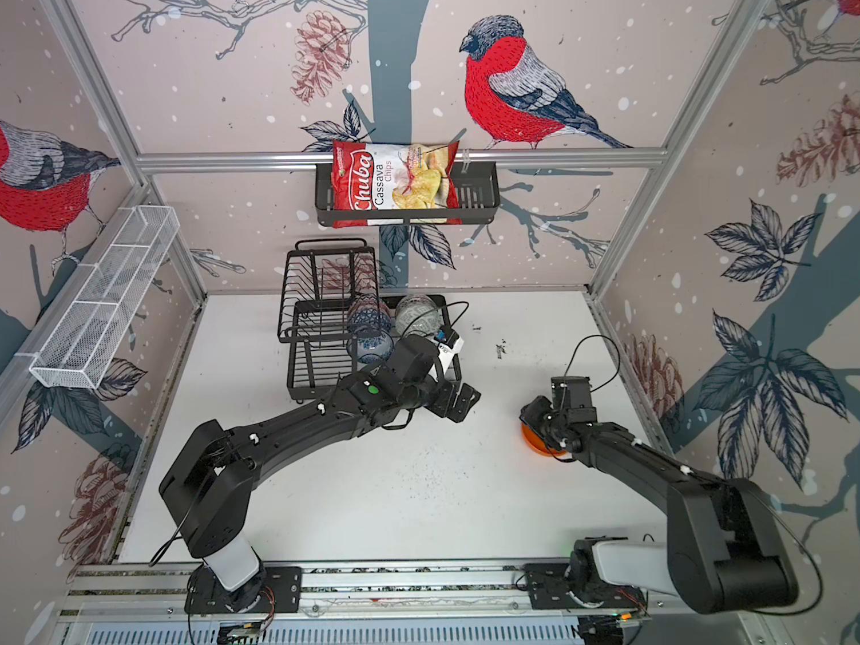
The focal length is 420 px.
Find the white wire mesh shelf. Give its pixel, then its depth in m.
(84, 339), 0.730 m
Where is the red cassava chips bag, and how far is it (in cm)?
(367, 175), 90.5 cm
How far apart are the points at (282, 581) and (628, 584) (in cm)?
55.3
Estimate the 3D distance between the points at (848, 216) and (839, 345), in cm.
20.2
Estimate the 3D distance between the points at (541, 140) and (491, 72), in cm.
20.0
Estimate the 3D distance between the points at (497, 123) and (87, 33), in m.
0.838
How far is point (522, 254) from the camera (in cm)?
121.6
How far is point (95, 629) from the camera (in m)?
0.710
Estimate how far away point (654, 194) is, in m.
1.022
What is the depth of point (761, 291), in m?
0.731
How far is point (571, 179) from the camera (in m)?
1.040
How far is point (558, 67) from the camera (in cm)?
85.7
